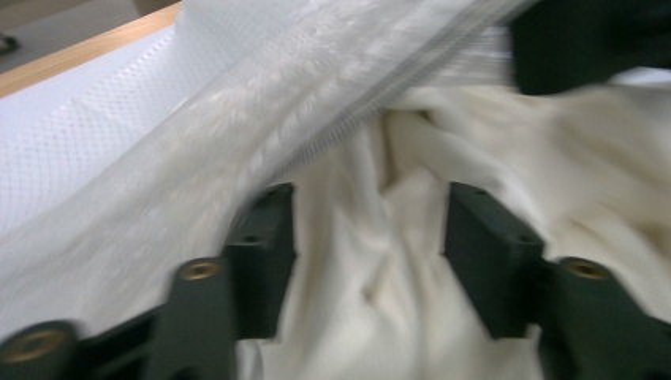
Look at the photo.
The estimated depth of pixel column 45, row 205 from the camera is 20.0 centimetres.
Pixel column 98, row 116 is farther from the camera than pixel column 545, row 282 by 18.4 centimetres.
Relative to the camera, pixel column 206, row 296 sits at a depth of 6.2 centimetres.
